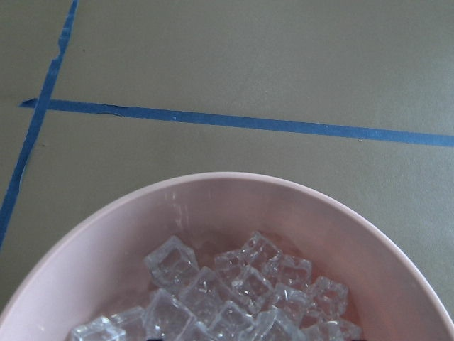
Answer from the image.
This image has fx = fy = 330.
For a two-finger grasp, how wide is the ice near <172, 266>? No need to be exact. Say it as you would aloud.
Three centimetres
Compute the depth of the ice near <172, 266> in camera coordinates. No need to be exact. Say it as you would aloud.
Twenty centimetres
